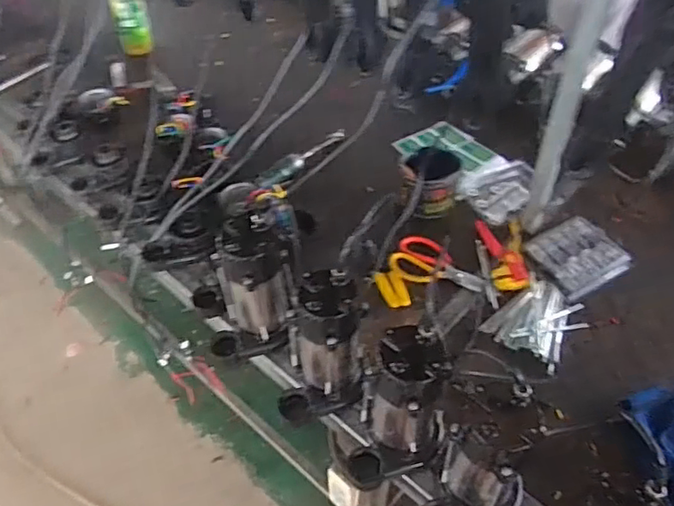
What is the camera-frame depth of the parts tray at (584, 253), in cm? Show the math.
Edge pixels: (552, 227), (606, 284)
Physical span parallel to the image plane: about 15.3 cm
Span in pixels = sqrt((606 - 552)^2 + (284 - 227)^2) = 79 px
Focal length: about 570 px
Depth = focal length * physical span / span in pixels = 570 * 15.3 / 79 = 110.4 cm
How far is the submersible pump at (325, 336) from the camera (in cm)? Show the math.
Edge pixels: (328, 268), (303, 422)
Physical span parallel to the image plane: about 23.4 cm
Span in pixels = sqrt((328 - 303)^2 + (422 - 268)^2) = 156 px
Depth = focal length * physical span / span in pixels = 570 * 23.4 / 156 = 85.5 cm
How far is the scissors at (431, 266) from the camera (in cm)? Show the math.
Edge pixels: (389, 263), (483, 278)
Physical span parallel to the image plane: about 18.4 cm
Span in pixels = sqrt((483 - 389)^2 + (278 - 263)^2) = 95 px
Depth = focal length * physical span / span in pixels = 570 * 18.4 / 95 = 110.4 cm
